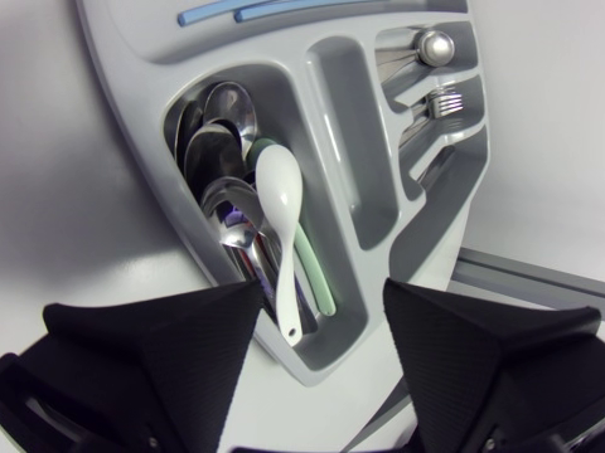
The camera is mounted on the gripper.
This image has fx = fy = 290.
The depth at point [473, 218] is 26.7 inches.
Point [223, 272] lies at a distance from point [374, 34] of about 5.7 inches.
As the crow flies, point [473, 218] to point [429, 210] is 20.8 inches.
Measured from the camera, point [412, 373] is 3.3 inches away.
